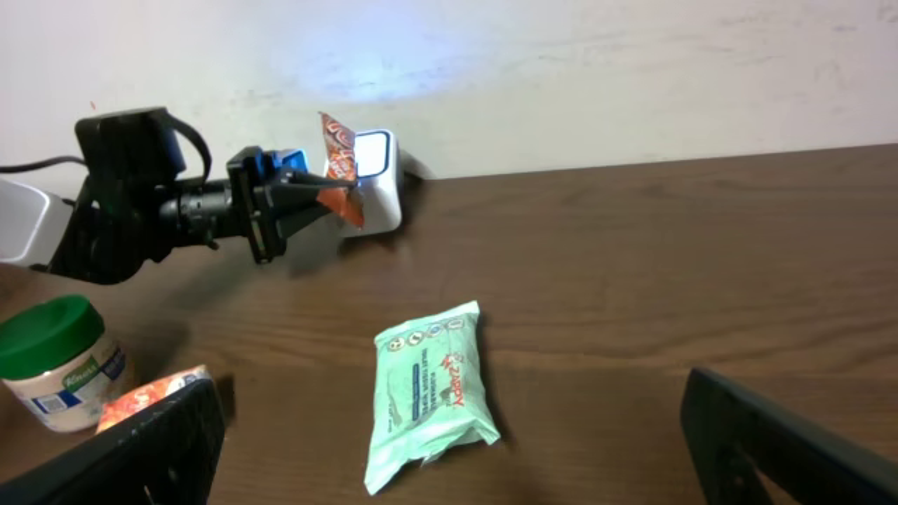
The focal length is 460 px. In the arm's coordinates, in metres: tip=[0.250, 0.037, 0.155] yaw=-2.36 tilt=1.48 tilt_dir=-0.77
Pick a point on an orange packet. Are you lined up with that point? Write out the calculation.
Orange packet: at (138, 394)
Spot straight below the gripper: below the picture
Error right in the picture ~ -0.245 m
Error up in the picture ~ 0.159 m
Picture right, in the arm's axes = (cos(yaw), sin(yaw)) = (cos(-2.36), sin(-2.36)) = (-0.710, -0.704)
Picture up, in the arm's axes = (-sin(yaw), cos(yaw)) = (0.704, -0.710)
Move = error right * picture right + error up * picture up = -0.245 * (-0.710, -0.704) + 0.159 * (0.704, -0.710) = (0.286, 0.060) m
New position = tip + move = (0.250, 0.037) + (0.286, 0.060) = (0.536, 0.097) m
Distance to move = sqrt(0.286**2 + 0.060**2) = 0.292 m
Lined up (within 0.02 m)? 0.292 >= 0.02, so no
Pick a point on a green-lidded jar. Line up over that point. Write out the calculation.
Green-lidded jar: at (66, 373)
Spot straight below the gripper: below the picture
Error right in the picture ~ -0.289 m
Error up in the picture ~ 0.163 m
Picture right, in the arm's axes = (cos(yaw), sin(yaw)) = (cos(-2.36), sin(-2.36)) = (-0.710, -0.704)
Picture up, in the arm's axes = (-sin(yaw), cos(yaw)) = (0.704, -0.710)
Move = error right * picture right + error up * picture up = -0.289 * (-0.710, -0.704) + 0.163 * (0.704, -0.710) = (0.320, 0.088) m
New position = tip + move = (0.250, 0.037) + (0.320, 0.088) = (0.570, 0.125) m
Distance to move = sqrt(0.320**2 + 0.088**2) = 0.332 m
Lined up before the move (within 0.02 m)? 0.332 >= 0.02, so no
